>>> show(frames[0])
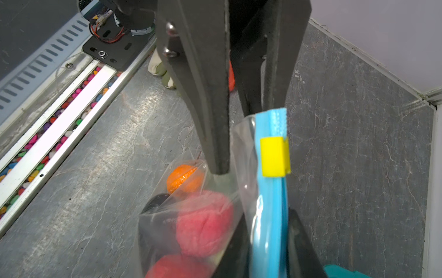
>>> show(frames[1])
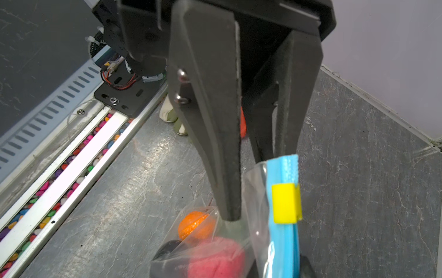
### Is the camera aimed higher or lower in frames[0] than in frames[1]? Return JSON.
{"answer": "lower"}

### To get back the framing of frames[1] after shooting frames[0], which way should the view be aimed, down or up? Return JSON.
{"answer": "up"}

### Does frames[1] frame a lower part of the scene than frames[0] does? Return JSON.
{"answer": "no"}

